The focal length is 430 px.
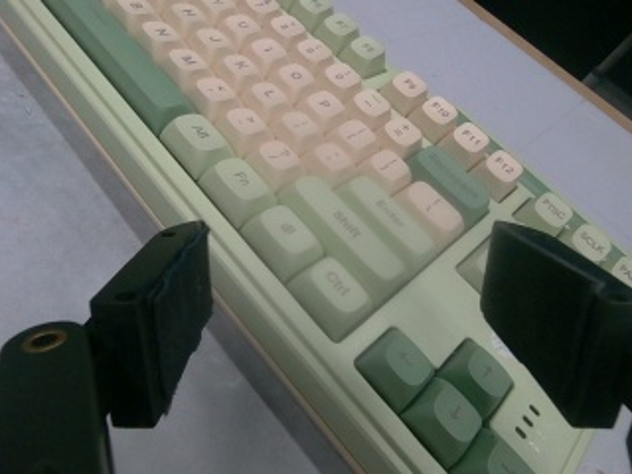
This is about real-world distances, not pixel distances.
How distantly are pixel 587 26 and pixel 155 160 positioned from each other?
66.25 inches

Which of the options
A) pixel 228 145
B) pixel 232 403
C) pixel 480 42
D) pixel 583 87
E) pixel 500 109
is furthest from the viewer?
pixel 583 87

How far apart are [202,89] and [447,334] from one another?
123 millimetres

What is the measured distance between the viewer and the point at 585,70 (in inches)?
56.23

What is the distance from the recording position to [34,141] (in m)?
0.16

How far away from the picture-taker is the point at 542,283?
8.3cm

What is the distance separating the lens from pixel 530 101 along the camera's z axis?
330 millimetres

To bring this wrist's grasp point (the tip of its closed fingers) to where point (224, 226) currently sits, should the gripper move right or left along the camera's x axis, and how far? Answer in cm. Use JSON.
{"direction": "left", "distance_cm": 3.7}

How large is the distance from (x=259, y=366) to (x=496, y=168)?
126mm

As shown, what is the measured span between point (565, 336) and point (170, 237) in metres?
0.08

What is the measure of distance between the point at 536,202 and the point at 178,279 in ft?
0.50

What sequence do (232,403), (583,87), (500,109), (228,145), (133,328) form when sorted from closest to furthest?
(133,328), (232,403), (228,145), (500,109), (583,87)

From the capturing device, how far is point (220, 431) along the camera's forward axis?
12.2 centimetres

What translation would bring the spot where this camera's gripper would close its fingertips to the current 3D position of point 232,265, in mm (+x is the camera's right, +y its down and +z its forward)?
(-34, 2, 19)

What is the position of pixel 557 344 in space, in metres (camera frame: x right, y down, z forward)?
(0.044, 0.020, 0.079)

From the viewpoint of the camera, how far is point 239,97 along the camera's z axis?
0.561 feet

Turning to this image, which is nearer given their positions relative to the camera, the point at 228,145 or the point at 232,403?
the point at 232,403

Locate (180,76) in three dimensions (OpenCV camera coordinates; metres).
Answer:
(-0.052, -0.061, 0.163)

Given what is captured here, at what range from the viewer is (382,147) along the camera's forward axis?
0.590 ft

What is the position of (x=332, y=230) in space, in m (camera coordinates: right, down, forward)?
(0.005, -0.002, 0.140)

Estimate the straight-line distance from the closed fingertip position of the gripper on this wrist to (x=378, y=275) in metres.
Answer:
0.03

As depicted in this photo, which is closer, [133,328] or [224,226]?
[133,328]

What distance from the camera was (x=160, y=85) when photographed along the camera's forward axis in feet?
0.51

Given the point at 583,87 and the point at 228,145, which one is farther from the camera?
the point at 583,87

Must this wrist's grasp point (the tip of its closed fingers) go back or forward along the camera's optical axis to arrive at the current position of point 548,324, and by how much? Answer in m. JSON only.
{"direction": "back", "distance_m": 0.031}

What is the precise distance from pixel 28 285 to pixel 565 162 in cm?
31.1

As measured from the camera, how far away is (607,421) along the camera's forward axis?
74 millimetres
